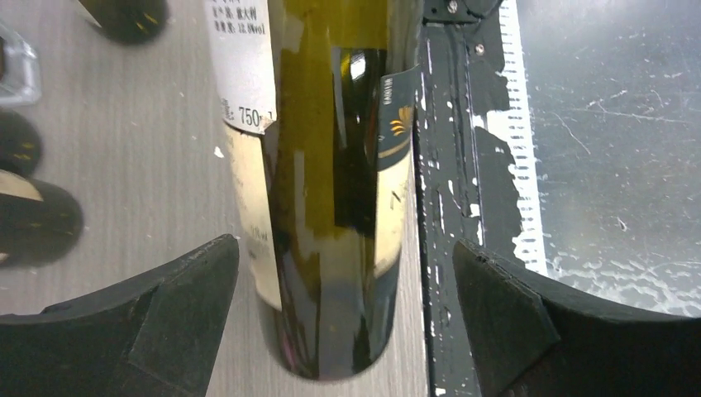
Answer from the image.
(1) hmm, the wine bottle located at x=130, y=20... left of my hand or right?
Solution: left
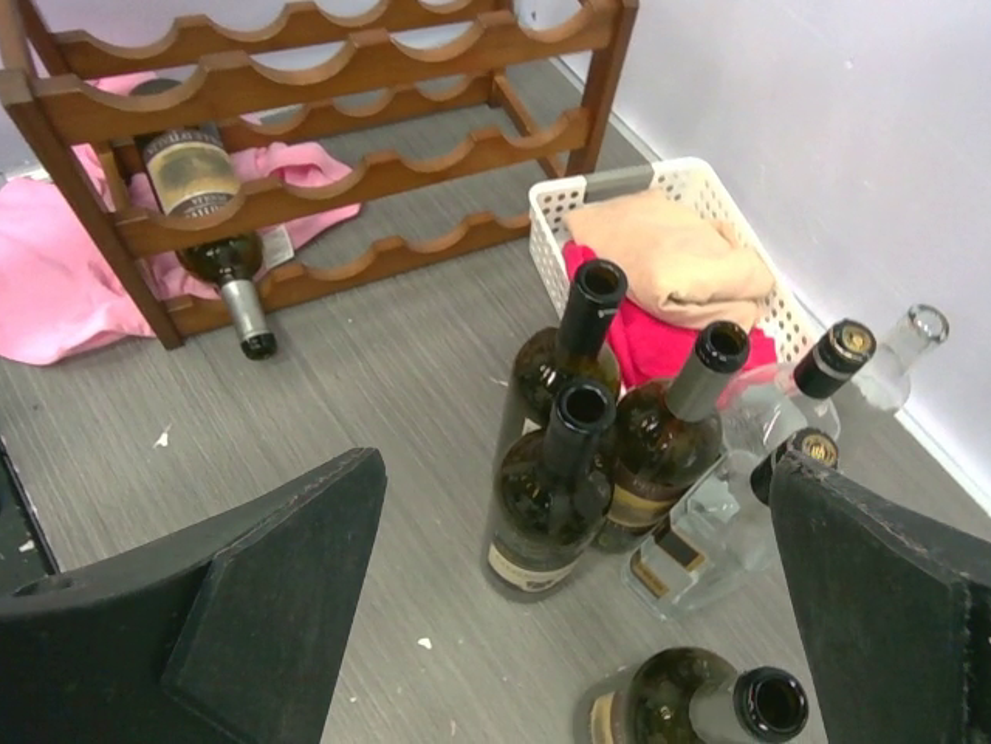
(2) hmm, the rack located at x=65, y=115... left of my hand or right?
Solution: left
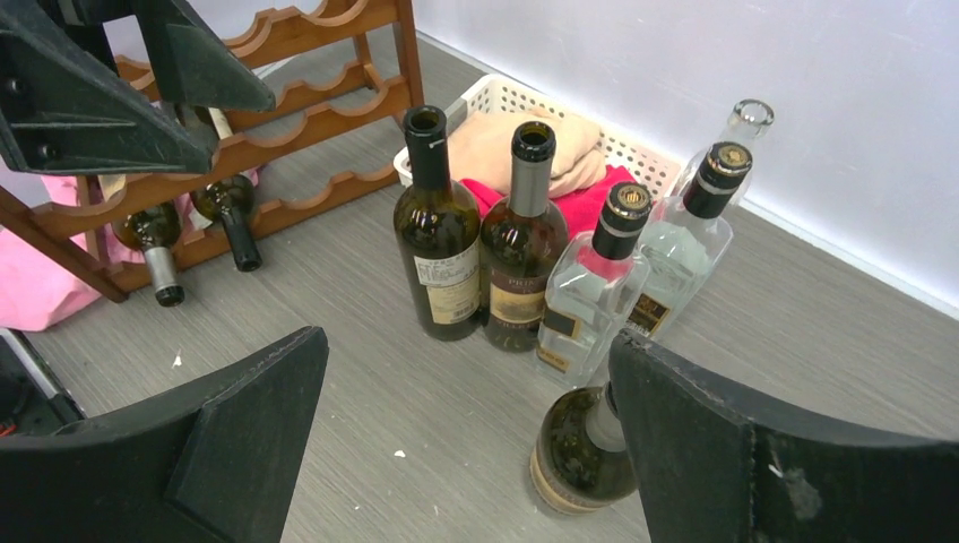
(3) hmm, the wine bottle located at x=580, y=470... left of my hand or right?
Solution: right
